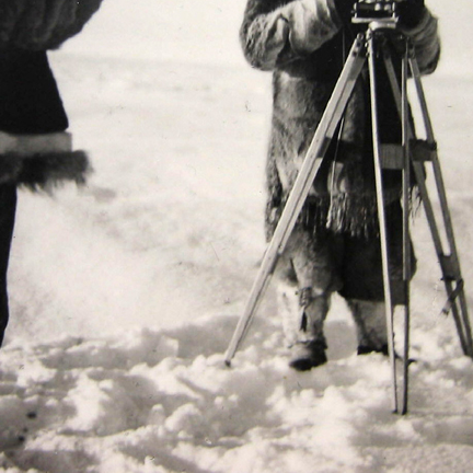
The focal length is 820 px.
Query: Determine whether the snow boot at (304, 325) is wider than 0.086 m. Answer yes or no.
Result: Yes.
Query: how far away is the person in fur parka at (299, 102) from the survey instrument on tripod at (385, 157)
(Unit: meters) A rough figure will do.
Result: ~0.3 m.
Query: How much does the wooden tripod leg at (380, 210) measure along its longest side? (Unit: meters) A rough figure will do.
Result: ~1.2 m.
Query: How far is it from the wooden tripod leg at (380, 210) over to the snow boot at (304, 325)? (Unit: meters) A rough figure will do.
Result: ~0.5 m.
